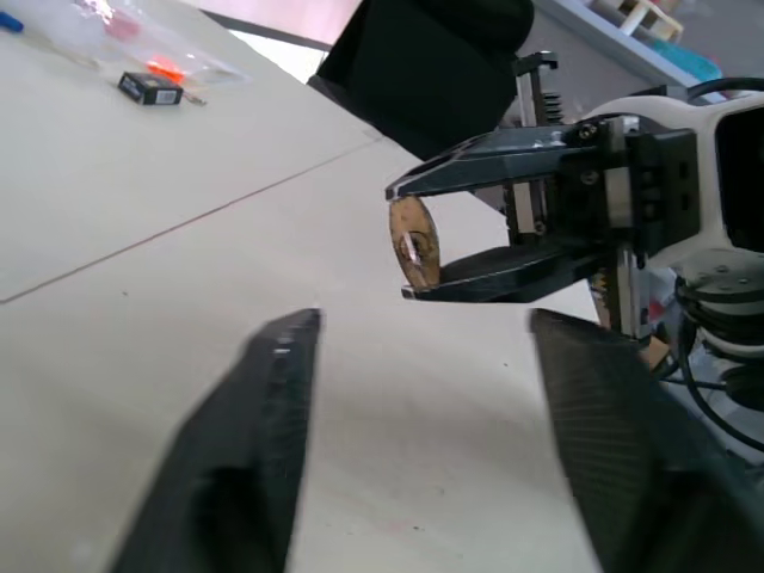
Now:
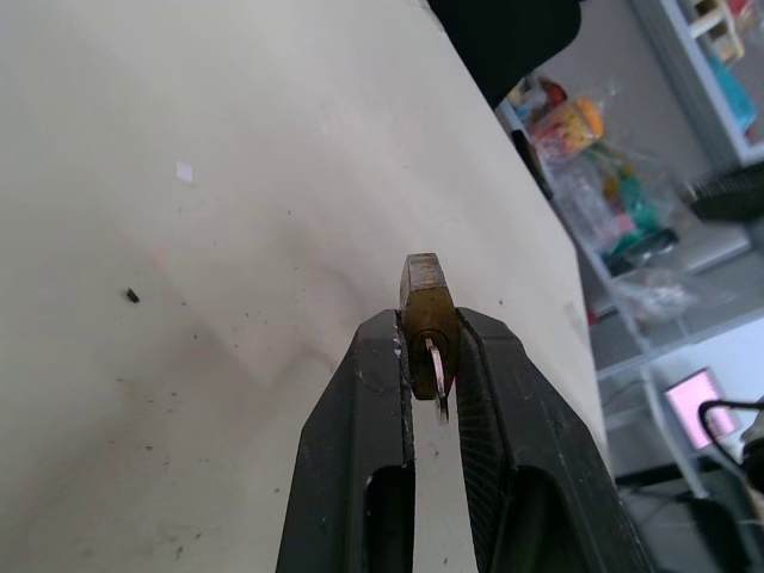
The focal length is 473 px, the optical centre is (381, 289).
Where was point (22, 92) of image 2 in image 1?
[153, 367]
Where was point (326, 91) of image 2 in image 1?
[307, 265]
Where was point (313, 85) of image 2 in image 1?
[297, 266]
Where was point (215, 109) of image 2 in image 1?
[241, 321]
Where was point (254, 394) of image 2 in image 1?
[304, 478]
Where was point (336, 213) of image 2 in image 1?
[332, 350]
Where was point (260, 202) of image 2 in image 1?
hidden
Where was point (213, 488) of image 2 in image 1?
[293, 530]
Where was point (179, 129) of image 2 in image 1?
[226, 345]
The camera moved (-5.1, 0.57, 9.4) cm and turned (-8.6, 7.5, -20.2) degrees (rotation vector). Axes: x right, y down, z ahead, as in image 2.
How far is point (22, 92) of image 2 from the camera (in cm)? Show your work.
Match in image 1: (153, 367)
Lens distortion: too large to triangulate
Depth ≈ 10.1 cm
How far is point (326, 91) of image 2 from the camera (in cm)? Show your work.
Match in image 1: (307, 265)
Lens distortion: small
Corrected for the turn = (307, 265) rotated by (8.6, -7.5, 20.2) degrees = (267, 156)
Parallax in y = 156 − 91 = 65 px
Pixels from centre = 156 − 289 = -133 px
Depth = (focal length × move down − pixels from centre × move ahead) ÷ parallax = (473 × 0.57 − (-133) × 9.4) ÷ 65 = (269.61 − (-1250.2)) ÷ 65 = 1519.81 ÷ 65 = 23.4 cm
